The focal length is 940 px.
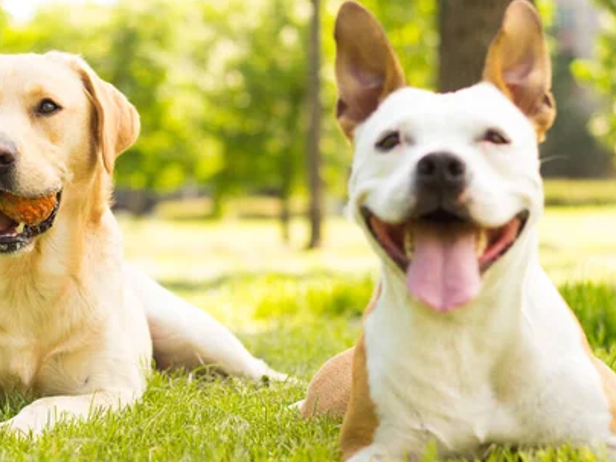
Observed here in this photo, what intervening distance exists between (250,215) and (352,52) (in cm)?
4074

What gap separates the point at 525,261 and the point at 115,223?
2.32 m

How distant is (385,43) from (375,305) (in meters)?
0.86

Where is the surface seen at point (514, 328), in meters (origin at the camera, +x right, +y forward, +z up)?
(0.62, 2.87, -0.29)

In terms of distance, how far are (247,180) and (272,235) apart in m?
3.40

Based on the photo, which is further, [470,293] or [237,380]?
[237,380]

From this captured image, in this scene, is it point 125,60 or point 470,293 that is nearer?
point 470,293

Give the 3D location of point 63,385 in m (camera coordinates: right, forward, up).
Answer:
(-1.06, 4.06, -0.67)

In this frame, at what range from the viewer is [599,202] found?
139 feet

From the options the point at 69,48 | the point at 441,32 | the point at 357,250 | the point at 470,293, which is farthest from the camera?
the point at 69,48

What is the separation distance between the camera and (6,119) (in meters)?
3.85

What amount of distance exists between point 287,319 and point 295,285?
3.12 feet

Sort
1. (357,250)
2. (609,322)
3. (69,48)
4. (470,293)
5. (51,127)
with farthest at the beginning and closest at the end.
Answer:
(69,48) → (357,250) → (609,322) → (51,127) → (470,293)

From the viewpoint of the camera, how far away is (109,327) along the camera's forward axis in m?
4.18

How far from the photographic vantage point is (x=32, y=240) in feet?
12.8

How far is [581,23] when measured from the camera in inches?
2156

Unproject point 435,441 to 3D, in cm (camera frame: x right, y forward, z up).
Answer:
(38, 284, -62)

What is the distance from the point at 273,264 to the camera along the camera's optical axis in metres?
14.8

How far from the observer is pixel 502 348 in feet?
9.35

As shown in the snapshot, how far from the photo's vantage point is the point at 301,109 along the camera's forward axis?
2545 cm

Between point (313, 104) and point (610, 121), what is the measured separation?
8.37 metres

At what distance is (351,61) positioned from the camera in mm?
3160
